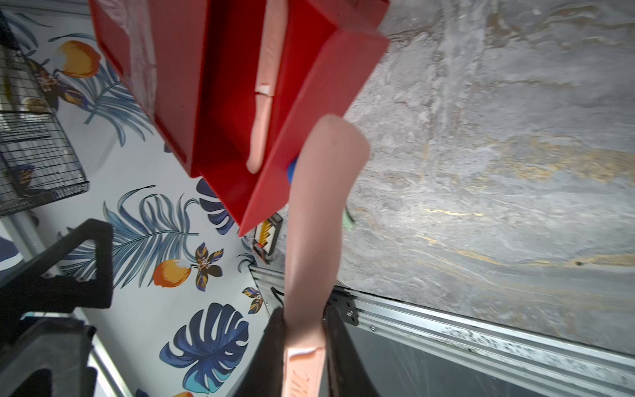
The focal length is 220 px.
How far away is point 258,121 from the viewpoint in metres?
0.220

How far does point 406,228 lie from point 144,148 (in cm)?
64.0

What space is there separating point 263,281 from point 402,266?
48.0cm

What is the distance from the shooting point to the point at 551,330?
0.869 feet

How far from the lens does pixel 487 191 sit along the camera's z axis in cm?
25.7

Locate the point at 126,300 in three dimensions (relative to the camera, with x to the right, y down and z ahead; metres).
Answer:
(-0.421, 0.230, 0.516)

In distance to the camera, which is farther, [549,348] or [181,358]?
[181,358]

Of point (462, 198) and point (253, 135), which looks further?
point (462, 198)

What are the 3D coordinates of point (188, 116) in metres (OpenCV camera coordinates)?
(-0.101, -0.061, 0.188)

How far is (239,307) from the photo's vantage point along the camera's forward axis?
0.704 m

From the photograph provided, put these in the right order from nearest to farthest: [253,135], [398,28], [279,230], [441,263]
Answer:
[253,135] < [398,28] < [441,263] < [279,230]

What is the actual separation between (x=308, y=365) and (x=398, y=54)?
11.94 inches

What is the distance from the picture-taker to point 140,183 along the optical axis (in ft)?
1.839

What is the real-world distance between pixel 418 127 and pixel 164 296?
26.20 inches

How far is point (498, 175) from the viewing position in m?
0.246

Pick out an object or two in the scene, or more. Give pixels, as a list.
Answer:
- salmon-pink knife (316, 206)

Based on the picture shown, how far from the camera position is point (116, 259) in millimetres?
511

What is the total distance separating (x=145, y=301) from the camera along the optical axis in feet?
1.768
